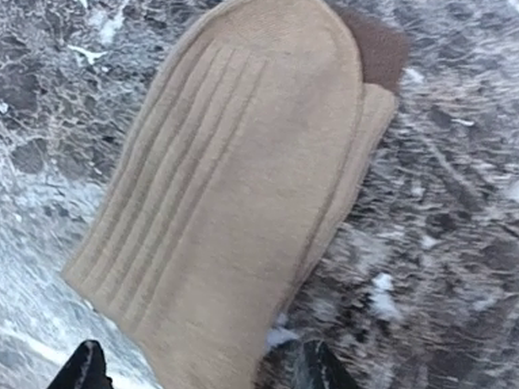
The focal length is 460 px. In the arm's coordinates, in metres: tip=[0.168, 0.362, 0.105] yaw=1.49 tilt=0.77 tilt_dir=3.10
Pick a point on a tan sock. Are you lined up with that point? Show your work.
Tan sock: pixel (259, 126)
Where the gripper would land, going straight down: (212, 321)
Offset right in the picture ≈ 0.017 m
Offset up in the picture ≈ 0.071 m
Picture right, in the arm's axes = (cos(yaw), sin(yaw)) = (cos(1.49), sin(1.49)) = (0.081, 0.997)
Picture up, in the arm's axes = (-sin(yaw), cos(yaw)) = (-0.997, 0.081)
Move = offset right * picture right + offset up * picture up = 0.017 * (0.081, 0.997) + 0.071 * (-0.997, 0.081) = (-0.069, 0.023) m
Goal = tip + move = (0.168, 0.362) + (-0.069, 0.023) = (0.099, 0.385) m
Length of the move = sqrt((-0.069)^2 + 0.023^2) = 0.073 m
Lined up (within 0.02 m)? 0.073 >= 0.02, so no
